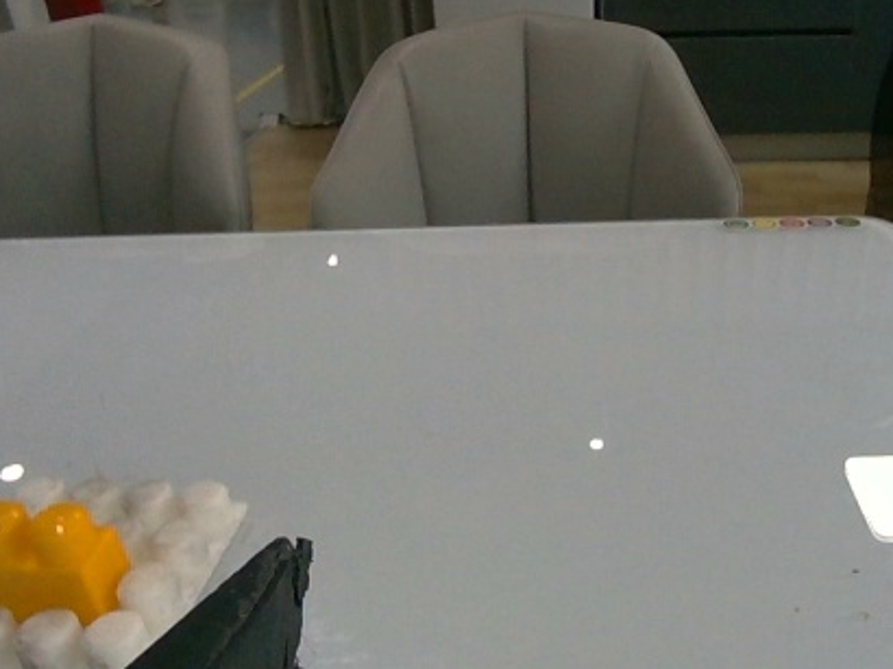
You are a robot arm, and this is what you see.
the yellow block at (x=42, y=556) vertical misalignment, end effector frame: down by 0.21 meters
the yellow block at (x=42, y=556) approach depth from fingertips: 0.21 meters
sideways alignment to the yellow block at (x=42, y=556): left by 0.24 meters
